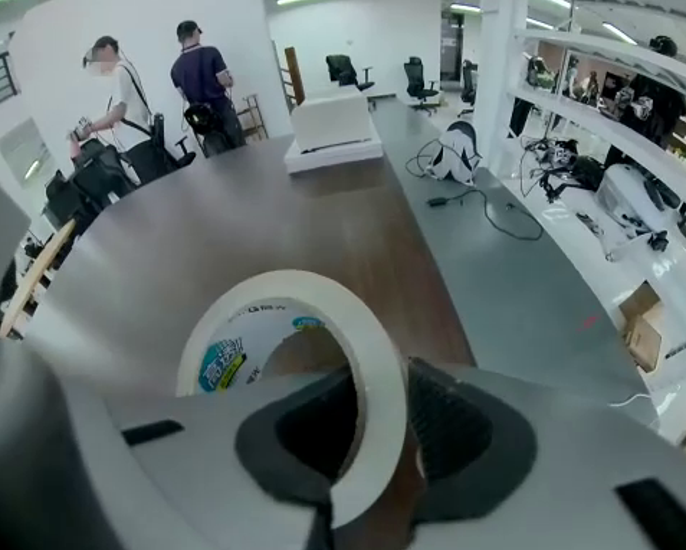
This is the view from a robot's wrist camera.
Query: What distance is the surface at <570, 197> from the camera at, in meters?
Result: 0.77 m
Query: For this image, determine the depth of the surface at <410, 164>. [meters]
Result: 1.77 m
Query: How much greater is the camera distance to the surface at <350, 61> than to the surface at <200, 272>, in meters?
Result: 2.81 m
Query: Calculate the distance from the surface at <459, 146> to the surface at <350, 61>. [meters]
Result: 3.75 m
Query: Please tell me the depth of the surface at <400, 215> as seen from the camera. [meters]
Result: 0.26 m
Query: What depth would a depth sensor at the camera report for the surface at <361, 52>, in meters?
Result: 3.06 m
Query: Tell me the distance between the camera and the surface at <459, 146>. [meters]
Result: 1.26 m
